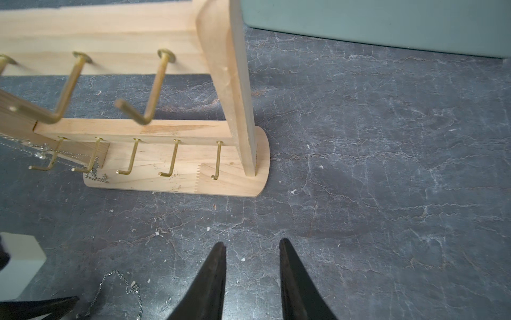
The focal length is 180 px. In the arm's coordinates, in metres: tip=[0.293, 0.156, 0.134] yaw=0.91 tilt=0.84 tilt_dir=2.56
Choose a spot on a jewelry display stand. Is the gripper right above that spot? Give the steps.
Jewelry display stand: pixel (235, 180)
Where the gripper would land: (261, 242)
Gap right in the picture ≈ -0.032 m
Gap up in the picture ≈ 0.069 m
Picture right, in the arm's axes = (cos(yaw), sin(yaw)) = (cos(0.91), sin(0.91)) = (0.614, 0.790)
Picture up, in the arm's axes = (-sin(yaw), cos(yaw)) = (-0.790, 0.614)
Move = gap right × picture right + gap up × picture up = -0.032 × (0.614, 0.790) + 0.069 × (-0.790, 0.614) = (-0.074, 0.017) m
Target = tip + move = (0.293, 0.156) + (-0.074, 0.017) = (0.219, 0.173) m
Length of the move = √((-0.074)² + 0.017²) = 0.076 m
Lined up (within 0.02 m)? 0.076 ≥ 0.02, so no
